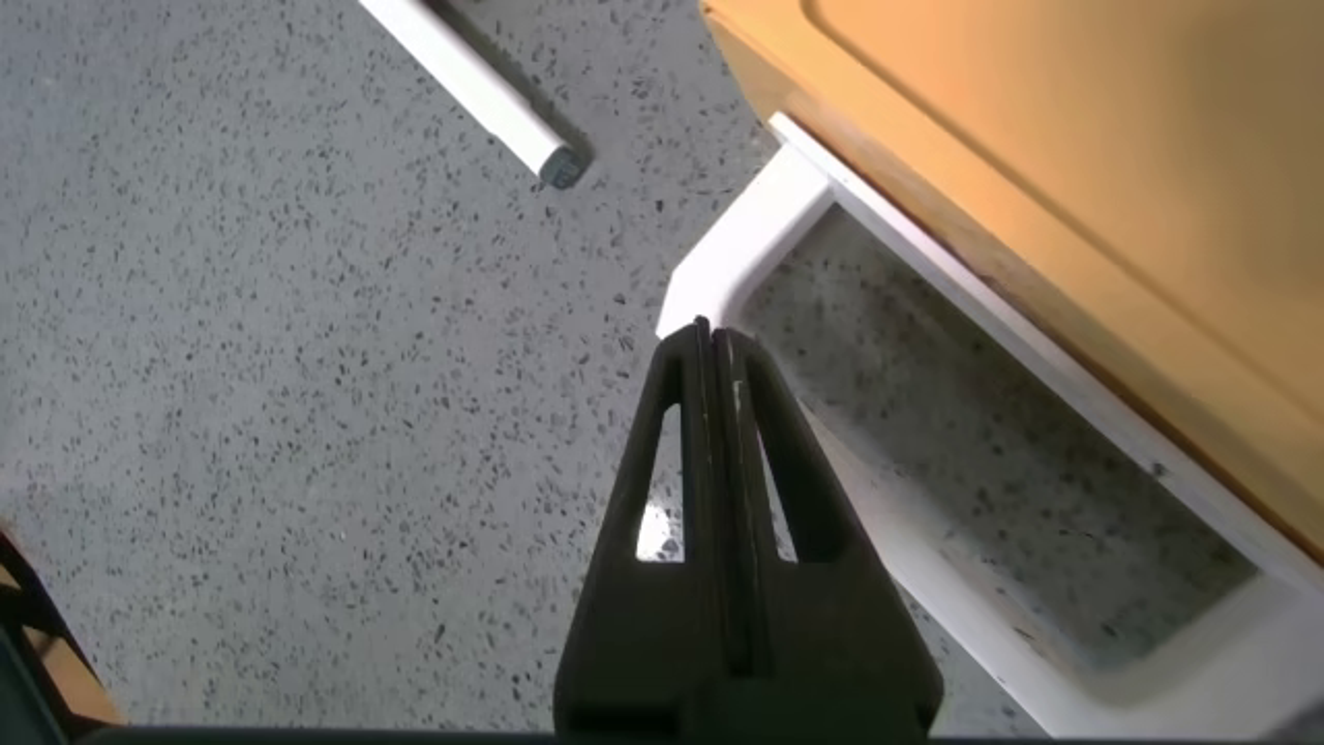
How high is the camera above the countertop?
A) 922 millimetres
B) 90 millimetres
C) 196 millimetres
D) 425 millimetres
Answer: C
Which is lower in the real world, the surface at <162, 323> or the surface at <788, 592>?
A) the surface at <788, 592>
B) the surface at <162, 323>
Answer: B
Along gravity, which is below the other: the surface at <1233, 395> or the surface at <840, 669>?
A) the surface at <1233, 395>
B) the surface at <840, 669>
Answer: A
